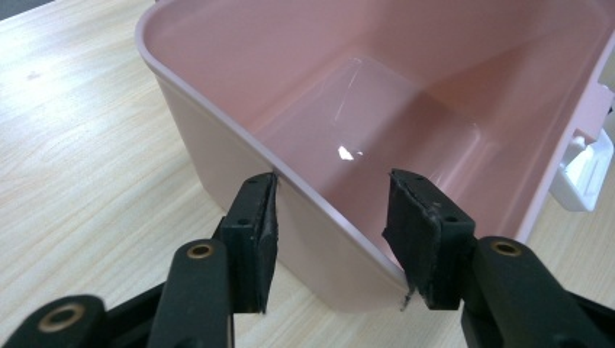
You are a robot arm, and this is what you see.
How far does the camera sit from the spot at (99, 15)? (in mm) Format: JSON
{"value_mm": 308}
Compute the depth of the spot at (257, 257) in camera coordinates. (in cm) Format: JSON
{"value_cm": 7.0}
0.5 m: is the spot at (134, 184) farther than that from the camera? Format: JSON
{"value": false}
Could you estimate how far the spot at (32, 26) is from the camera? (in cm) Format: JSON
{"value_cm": 29.2}
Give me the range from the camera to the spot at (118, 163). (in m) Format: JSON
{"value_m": 0.233}
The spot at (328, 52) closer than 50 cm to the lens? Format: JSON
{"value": true}
